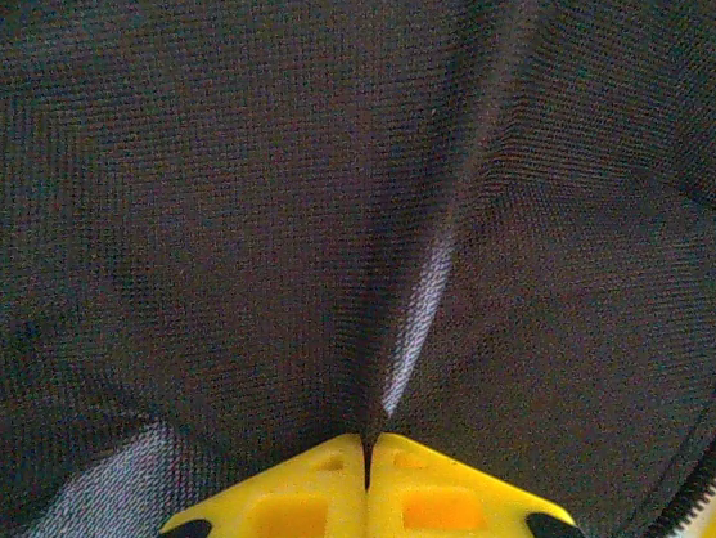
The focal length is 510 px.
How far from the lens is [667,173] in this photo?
11.5 centimetres

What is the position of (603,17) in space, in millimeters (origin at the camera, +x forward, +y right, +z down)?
(101, 49, -51)

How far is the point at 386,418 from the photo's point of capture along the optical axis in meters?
0.10

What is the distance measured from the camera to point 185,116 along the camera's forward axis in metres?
0.09

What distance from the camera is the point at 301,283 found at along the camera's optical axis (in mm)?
94

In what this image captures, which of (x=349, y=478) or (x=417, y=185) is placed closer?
(x=349, y=478)

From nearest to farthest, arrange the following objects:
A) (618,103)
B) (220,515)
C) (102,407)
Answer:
(220,515)
(102,407)
(618,103)

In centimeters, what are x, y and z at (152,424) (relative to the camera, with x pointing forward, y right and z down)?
(8.8, -3.6, 2.7)

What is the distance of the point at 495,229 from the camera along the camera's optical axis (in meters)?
0.10

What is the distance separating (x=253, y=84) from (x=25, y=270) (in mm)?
50

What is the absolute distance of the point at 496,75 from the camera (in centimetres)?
9.2

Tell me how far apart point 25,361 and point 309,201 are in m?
0.06

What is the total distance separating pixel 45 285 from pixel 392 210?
62 mm

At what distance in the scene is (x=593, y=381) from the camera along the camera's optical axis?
0.335ft

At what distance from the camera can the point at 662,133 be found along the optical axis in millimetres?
112

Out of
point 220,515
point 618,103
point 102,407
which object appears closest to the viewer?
point 220,515

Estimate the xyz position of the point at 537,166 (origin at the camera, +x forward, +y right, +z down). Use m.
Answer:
(0.105, 0.037, -0.021)

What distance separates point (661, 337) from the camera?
0.10 meters

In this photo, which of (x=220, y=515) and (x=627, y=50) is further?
(x=627, y=50)

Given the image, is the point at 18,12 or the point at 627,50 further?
the point at 627,50

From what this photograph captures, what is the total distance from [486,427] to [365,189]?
52mm

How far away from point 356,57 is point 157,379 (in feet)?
0.22
